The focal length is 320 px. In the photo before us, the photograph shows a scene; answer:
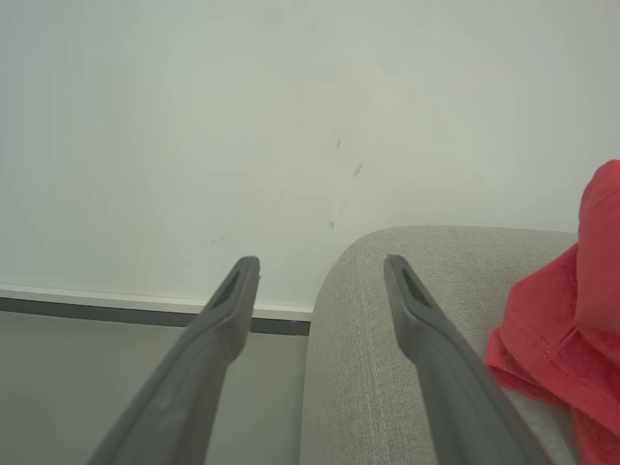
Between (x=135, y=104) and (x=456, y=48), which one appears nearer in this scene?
(x=456, y=48)

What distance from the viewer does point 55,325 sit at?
60.0 centimetres

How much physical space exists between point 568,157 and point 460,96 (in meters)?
0.18

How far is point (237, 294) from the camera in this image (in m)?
0.09

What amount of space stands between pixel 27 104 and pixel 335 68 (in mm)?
422

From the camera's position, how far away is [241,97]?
1.399 ft

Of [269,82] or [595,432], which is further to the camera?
[269,82]

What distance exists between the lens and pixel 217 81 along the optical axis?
16.56 inches

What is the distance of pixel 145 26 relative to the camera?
1.318ft

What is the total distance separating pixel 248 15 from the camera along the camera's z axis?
386 mm

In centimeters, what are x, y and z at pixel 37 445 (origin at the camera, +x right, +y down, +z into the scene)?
(-37.4, 29.1, 41.7)

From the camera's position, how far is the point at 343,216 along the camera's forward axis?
485 millimetres

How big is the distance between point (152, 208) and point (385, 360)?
17.51 inches

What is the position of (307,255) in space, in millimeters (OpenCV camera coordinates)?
(-4, 37, 521)

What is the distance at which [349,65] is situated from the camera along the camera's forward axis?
1.302ft

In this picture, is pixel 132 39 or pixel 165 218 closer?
pixel 132 39

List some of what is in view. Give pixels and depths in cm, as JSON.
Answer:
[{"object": "dark baseboard", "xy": [112, 312], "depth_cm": 61.6}]

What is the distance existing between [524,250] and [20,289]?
80.3 cm
